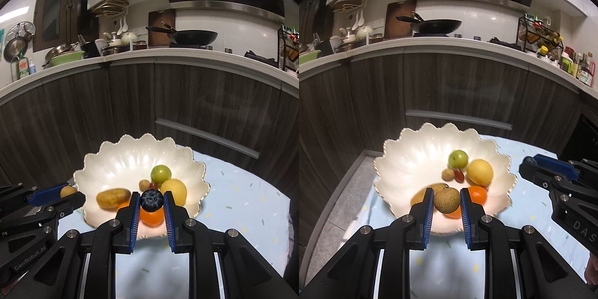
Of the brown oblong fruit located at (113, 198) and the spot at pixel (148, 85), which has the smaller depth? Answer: brown oblong fruit located at (113, 198)
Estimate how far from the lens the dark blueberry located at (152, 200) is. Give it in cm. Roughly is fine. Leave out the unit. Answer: 11
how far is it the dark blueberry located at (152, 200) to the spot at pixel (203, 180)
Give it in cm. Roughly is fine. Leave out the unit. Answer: 19
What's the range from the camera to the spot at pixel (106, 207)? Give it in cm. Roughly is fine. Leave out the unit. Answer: 26
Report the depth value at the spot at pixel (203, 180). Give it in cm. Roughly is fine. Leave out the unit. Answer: 27
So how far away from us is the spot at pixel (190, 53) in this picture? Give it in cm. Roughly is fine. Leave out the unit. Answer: 47
